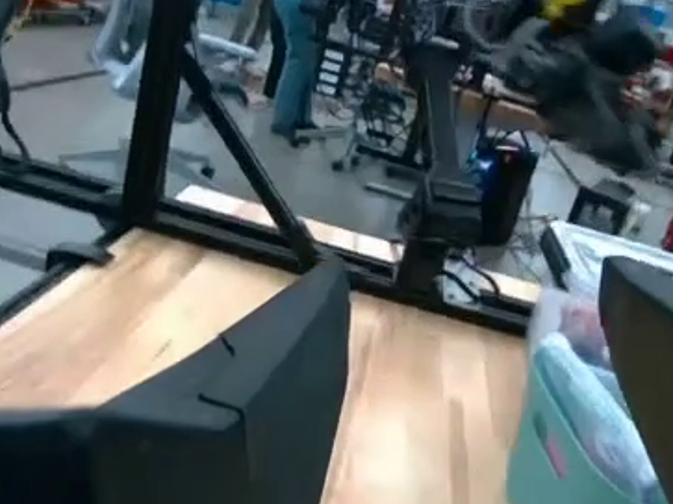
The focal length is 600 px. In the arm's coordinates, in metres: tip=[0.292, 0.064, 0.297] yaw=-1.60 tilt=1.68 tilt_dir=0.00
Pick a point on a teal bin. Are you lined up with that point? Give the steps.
Teal bin: at (562, 493)
Where the gripper would land, going straight down: below the image
Error right in the image ≈ 0.154 m
Error up in the image ≈ 0.237 m
Image right, in the arm's axes = (cos(yaw), sin(yaw)) = (cos(-1.60), sin(-1.60)) = (-0.029, -1.000)
Image up, in the arm's axes = (-sin(yaw), cos(yaw)) = (1.000, -0.029)
Move = error right · image right + error up · image up = 0.154 · (-0.029, -1.000) + 0.237 · (1.000, -0.029) = (0.233, -0.161) m
New position = tip + move = (0.292, 0.064) + (0.233, -0.161) = (0.525, -0.097) m
Distance to move = √(0.233² + (-0.161)²) = 0.283 m
Lined up (within 0.02 m)? 0.283 ≥ 0.02, so no
